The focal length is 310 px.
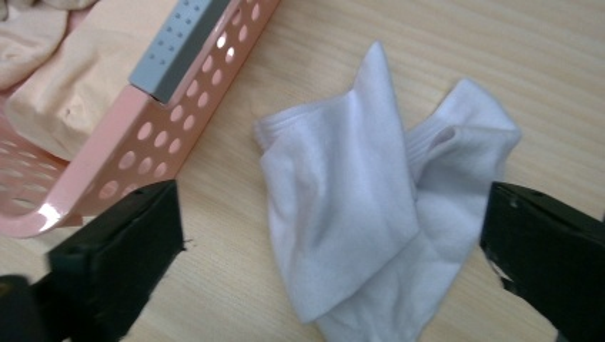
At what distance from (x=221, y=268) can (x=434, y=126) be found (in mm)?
147

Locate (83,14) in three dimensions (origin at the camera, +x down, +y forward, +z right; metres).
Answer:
(-0.105, 0.207, -0.147)

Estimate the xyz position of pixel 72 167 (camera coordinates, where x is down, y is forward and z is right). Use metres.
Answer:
(-0.001, 0.105, -0.079)

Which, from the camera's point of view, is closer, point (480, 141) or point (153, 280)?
point (153, 280)

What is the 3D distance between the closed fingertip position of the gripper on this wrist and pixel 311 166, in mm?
49

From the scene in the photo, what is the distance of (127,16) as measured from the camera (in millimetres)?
203

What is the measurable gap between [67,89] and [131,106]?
12.7 centimetres

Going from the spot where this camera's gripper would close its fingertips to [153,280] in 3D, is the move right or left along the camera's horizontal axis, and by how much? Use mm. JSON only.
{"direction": "left", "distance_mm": 44}

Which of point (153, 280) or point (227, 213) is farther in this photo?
point (227, 213)

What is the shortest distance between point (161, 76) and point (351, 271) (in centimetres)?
12.2

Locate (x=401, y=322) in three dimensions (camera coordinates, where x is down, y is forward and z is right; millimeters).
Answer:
(80, 161, 52)

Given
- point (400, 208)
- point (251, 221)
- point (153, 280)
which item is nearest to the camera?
point (153, 280)

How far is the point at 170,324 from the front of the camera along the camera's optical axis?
0.573 feet

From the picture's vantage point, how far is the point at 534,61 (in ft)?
0.603

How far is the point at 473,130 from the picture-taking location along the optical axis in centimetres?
16.2

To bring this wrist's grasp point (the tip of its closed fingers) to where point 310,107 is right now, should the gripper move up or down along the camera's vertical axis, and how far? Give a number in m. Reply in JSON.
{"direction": "up", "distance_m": 0.044}

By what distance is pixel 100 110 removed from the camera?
0.192 meters

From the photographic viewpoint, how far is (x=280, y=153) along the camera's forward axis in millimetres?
172

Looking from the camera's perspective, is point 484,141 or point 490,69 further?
point 490,69

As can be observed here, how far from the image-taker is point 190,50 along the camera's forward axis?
4.55 inches

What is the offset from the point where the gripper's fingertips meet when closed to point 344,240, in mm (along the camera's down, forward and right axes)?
(29, 46, 13)

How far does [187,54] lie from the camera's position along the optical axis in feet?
0.379

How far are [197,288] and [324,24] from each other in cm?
17.8

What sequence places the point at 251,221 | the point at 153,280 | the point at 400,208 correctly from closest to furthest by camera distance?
the point at 153,280, the point at 400,208, the point at 251,221

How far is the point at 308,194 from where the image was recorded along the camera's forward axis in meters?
0.161

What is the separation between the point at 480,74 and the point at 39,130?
265 mm

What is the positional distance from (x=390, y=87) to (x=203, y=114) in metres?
0.107
